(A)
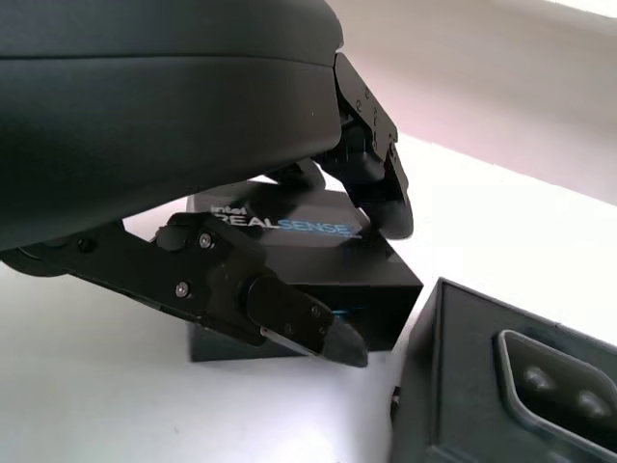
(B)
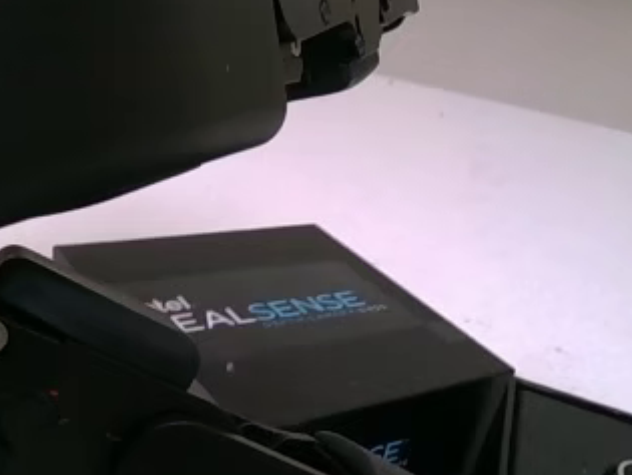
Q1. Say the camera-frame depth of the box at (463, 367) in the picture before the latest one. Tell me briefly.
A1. Somewhere near 4.5 in.

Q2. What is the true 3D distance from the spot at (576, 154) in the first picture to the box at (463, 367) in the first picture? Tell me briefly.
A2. Around 19.8 in.

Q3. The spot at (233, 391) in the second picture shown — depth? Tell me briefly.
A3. 6.1 in, roughly.

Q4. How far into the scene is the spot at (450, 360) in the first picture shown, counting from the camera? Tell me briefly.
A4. 4.6 in.

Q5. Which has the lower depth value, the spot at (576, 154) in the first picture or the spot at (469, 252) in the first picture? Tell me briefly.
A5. The spot at (469, 252) in the first picture, I think.

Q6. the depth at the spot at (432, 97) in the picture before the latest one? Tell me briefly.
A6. Roughly 18.8 in from the viewpoint.

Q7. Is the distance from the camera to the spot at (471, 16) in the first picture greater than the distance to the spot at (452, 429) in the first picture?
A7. Yep.

